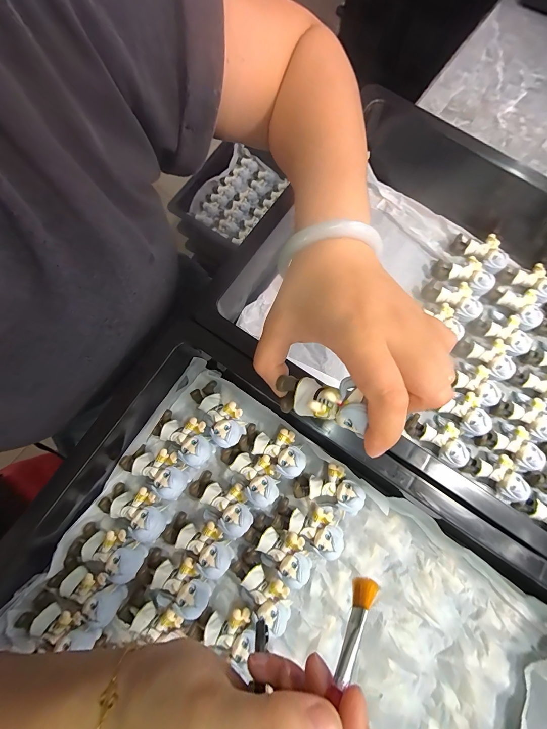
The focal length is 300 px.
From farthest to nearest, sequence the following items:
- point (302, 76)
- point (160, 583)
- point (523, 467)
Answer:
point (523, 467), point (160, 583), point (302, 76)

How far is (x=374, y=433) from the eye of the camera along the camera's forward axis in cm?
13.5

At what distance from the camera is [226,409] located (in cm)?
27.2

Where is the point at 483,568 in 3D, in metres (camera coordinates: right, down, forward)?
(0.194, 0.189, 0.274)

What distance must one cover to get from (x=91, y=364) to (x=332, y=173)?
257 millimetres

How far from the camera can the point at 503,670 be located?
9.98 inches

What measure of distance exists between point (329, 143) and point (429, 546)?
1.194 ft

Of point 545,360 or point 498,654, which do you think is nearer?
point 498,654

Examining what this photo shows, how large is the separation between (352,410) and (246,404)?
161 millimetres

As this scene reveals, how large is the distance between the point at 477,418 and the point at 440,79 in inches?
18.77

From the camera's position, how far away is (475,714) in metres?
0.244

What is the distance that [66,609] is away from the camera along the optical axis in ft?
0.781

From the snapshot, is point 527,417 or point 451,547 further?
point 527,417

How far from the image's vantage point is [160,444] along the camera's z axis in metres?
0.285

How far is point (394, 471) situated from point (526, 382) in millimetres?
207

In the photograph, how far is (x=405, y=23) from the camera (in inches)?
34.31

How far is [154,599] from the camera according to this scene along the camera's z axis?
0.257 m

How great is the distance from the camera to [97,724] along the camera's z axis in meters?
0.120

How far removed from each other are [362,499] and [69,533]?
257mm

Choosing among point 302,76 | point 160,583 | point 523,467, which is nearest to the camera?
point 302,76

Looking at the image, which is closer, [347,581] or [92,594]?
[92,594]

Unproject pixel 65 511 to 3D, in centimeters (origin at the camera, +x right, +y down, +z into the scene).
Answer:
(-18.4, 13.0, 26.2)

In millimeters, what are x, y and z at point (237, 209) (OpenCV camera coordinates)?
(-97, -423, 807)
